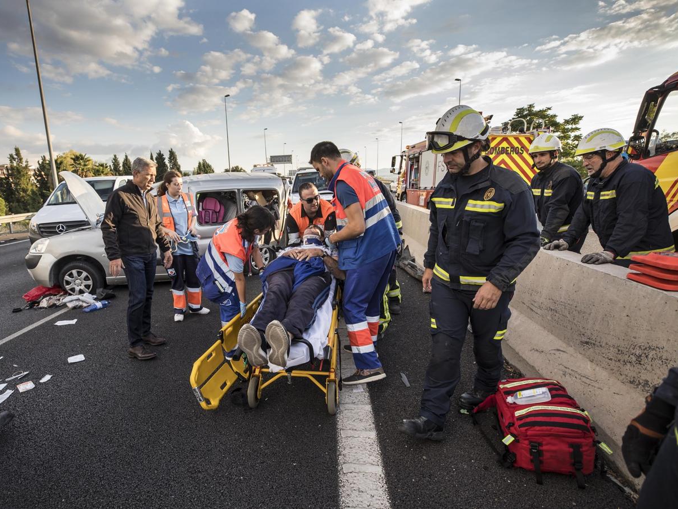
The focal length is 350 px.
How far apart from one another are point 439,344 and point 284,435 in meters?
1.25

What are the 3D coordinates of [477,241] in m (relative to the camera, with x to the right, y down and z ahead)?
(0.90, -0.08, 2.28)

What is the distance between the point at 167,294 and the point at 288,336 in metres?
4.32

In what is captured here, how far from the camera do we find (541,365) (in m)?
2.88

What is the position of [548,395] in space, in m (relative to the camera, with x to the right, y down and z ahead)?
(1.34, 0.90, 2.24)

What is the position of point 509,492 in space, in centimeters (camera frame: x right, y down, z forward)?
(94, 131, 193)

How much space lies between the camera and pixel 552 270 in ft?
9.74

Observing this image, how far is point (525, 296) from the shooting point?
133 inches

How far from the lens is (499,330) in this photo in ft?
7.97

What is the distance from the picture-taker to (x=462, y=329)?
243 cm

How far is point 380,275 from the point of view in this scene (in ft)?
10.4

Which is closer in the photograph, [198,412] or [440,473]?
[440,473]

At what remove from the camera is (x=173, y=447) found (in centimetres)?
235

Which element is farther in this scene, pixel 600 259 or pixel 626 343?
pixel 600 259

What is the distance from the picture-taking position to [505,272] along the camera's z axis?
2.17m

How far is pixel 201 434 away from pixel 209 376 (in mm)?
439

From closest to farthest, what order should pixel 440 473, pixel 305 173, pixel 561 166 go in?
pixel 440 473, pixel 561 166, pixel 305 173

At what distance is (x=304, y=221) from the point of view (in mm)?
4272

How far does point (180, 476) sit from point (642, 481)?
8.46 ft

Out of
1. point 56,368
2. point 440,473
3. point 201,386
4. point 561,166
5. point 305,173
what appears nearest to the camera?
point 440,473

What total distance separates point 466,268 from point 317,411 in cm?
156

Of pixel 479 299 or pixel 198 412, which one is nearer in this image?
pixel 479 299

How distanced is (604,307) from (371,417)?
5.83ft
